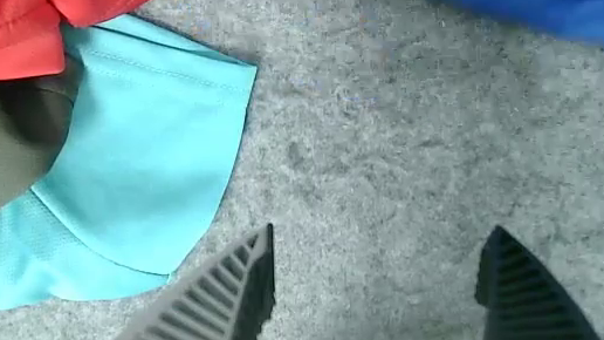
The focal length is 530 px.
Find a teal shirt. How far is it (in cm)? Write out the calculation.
Position in the image: (134, 164)
Edge pixels: (39, 301), (188, 39)
Apparent size = sqrt((188 - 39)^2 + (301 - 39)^2) = 301 px
Physical size ≈ 12.8 cm
Distance = focal length * physical size / apparent size = 530 * 12.8 / 301 = 22.5 cm
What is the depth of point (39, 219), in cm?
21.2
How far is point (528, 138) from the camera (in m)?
0.232
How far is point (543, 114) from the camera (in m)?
0.230
